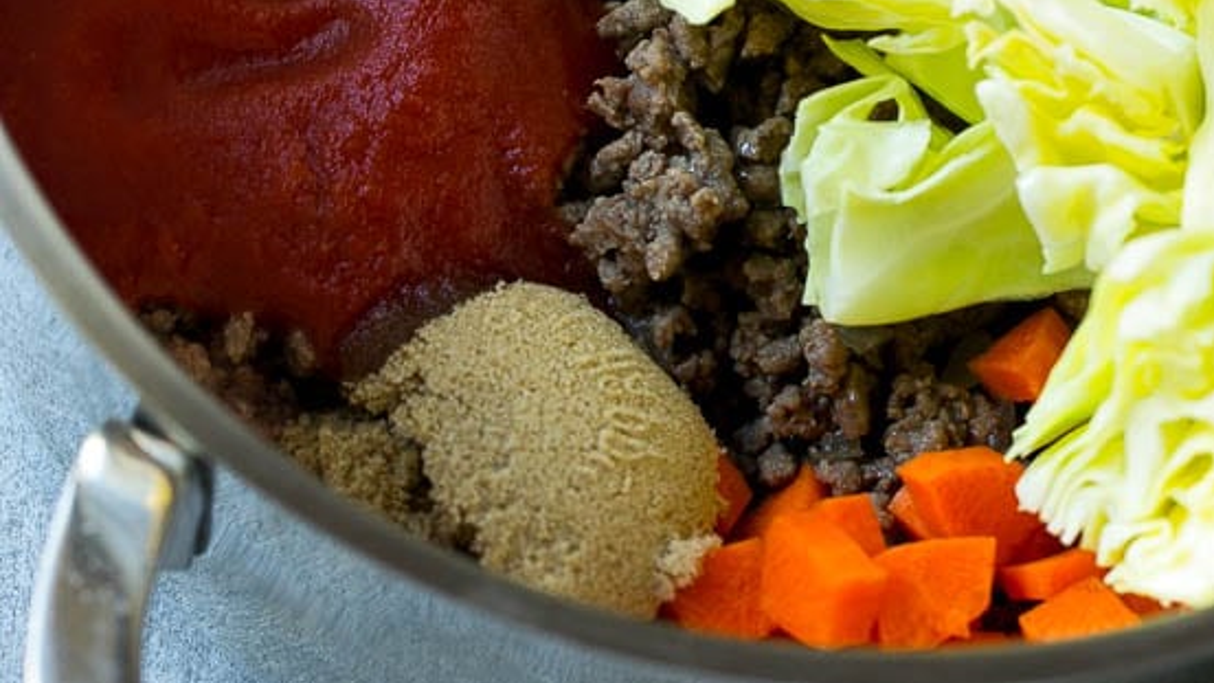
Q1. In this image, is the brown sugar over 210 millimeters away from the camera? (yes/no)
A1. Yes

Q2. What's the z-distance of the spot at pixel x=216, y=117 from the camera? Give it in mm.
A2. About 539 millimeters

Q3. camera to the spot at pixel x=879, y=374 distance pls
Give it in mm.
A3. About 548 millimeters

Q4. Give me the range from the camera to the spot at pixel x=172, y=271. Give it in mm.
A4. About 528 millimeters

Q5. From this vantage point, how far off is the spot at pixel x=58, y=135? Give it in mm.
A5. About 530 millimeters

